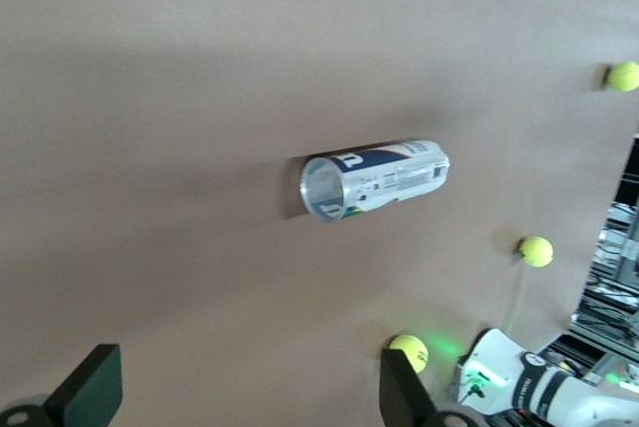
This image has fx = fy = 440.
lateral correction for the can seen at [351, 183]: right
forward gap from the fingertips along the gripper's pointing direction to the can seen at [351, 183] (metres): 0.329
